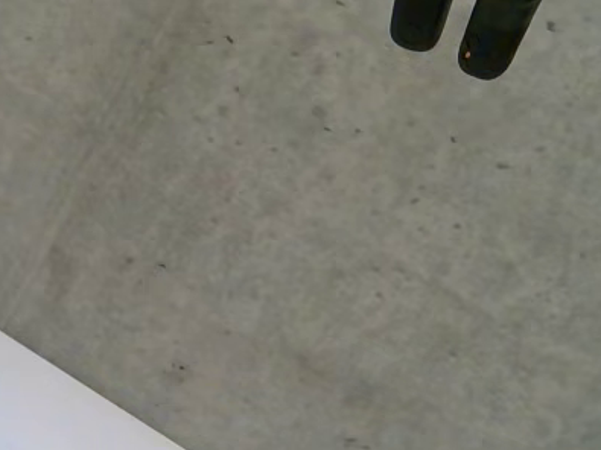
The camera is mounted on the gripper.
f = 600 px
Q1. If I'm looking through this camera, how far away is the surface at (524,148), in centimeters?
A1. Approximately 64.7 centimeters.

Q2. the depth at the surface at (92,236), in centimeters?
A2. Approximately 66.9 centimeters.

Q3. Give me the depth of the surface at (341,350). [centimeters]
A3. Approximately 66.4 centimeters.

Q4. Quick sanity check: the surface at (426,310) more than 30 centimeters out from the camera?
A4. Yes.

